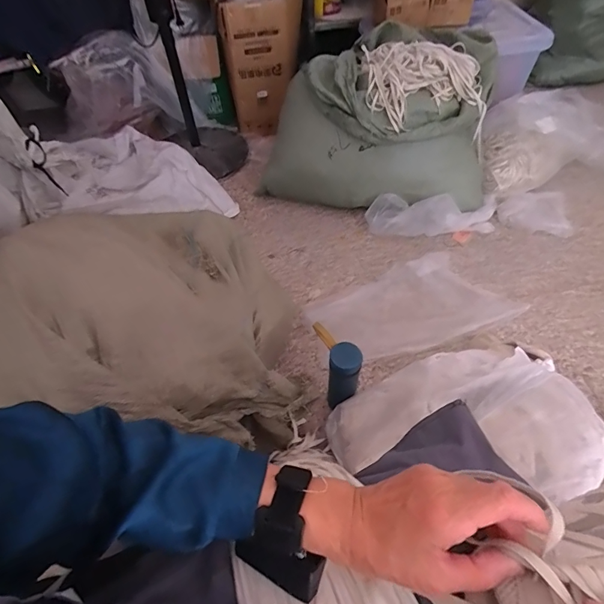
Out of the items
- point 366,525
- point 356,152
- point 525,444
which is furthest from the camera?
point 356,152

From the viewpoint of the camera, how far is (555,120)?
3.850 feet

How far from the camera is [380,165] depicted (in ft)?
3.69

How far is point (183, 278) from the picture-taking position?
669mm

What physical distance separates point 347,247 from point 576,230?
701mm

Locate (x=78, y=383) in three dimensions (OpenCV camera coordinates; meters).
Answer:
(-0.287, 0.104, 0.507)

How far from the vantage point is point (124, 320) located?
56.0 cm

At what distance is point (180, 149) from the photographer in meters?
1.29

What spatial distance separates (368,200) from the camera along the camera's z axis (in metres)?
1.22

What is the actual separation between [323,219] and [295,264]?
20.4 centimetres

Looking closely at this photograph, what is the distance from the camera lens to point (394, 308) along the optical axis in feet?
3.49

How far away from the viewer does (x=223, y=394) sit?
0.65m

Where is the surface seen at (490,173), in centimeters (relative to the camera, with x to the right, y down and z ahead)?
(57.0, -39.0, 119.6)

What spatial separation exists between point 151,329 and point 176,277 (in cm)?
11.0

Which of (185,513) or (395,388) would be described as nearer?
(185,513)

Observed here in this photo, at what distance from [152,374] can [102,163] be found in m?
1.18

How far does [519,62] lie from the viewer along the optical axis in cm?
123.4

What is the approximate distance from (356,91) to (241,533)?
103.3 centimetres

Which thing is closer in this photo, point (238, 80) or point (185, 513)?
point (185, 513)

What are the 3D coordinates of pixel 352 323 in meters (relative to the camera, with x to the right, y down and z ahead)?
(0.132, 0.057, 1.030)

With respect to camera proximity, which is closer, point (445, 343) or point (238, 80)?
point (445, 343)

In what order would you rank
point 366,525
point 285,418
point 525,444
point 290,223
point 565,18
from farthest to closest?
point 565,18, point 290,223, point 285,418, point 525,444, point 366,525

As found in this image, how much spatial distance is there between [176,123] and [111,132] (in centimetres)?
23.0
